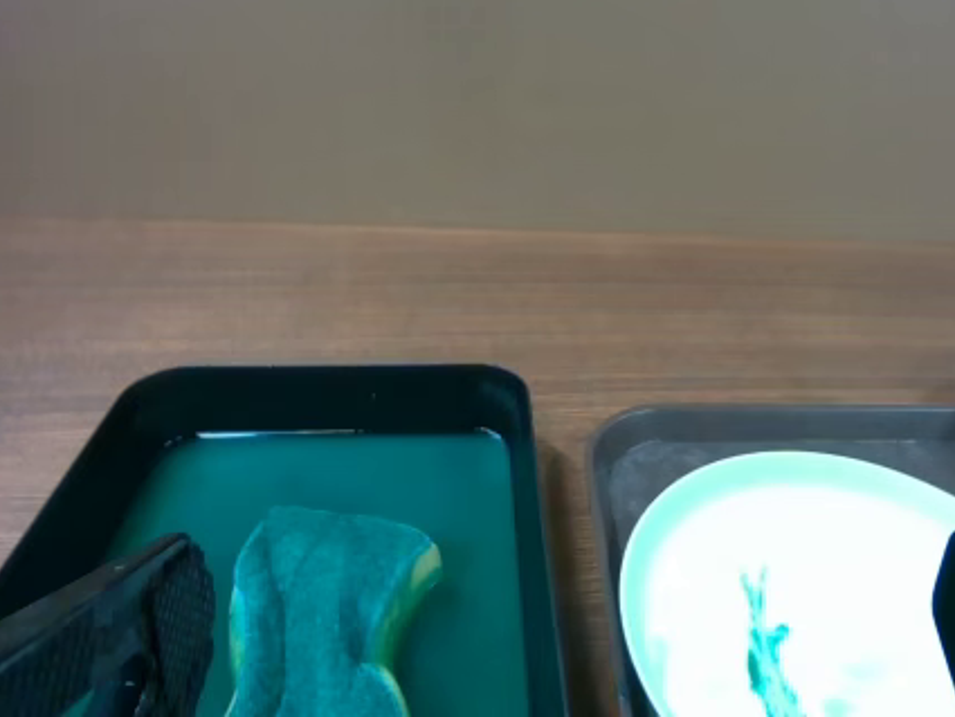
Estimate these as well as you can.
From the camera's view, which side of the gripper is the sponge @ (335,572) on, left or right?
Answer: left
In the camera view, is neither 'the gripper is right of the sponge @ (335,572)' nor 'the sponge @ (335,572) is left of the gripper' false?
Answer: yes
